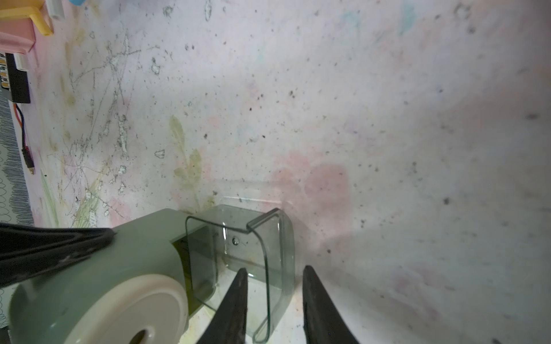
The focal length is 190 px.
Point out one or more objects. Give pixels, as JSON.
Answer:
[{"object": "clear tray", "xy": [277, 256]}]

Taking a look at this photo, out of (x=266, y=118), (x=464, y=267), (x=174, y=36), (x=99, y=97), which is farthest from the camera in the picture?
(x=99, y=97)

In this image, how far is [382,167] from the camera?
0.273 feet

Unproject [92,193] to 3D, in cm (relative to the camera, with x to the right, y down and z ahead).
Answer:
(-23.0, 3.0, 24.5)

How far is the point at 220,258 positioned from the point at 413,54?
15.2cm

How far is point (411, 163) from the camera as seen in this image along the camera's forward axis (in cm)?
7.8

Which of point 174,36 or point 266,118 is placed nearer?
point 266,118

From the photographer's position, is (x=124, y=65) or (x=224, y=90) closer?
(x=224, y=90)

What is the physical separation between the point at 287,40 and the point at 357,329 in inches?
5.54

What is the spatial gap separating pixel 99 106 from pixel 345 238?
0.264 m

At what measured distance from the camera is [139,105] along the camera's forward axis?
16.8 centimetres

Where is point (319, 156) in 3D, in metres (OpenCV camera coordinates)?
(0.023, -0.005, 0.096)

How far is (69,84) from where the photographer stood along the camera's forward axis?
23.7 centimetres

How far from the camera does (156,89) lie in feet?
0.503

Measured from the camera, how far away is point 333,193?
0.312 ft

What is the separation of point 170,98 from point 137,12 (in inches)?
2.88

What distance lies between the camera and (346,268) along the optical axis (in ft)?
0.317

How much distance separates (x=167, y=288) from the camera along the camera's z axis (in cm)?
9.5
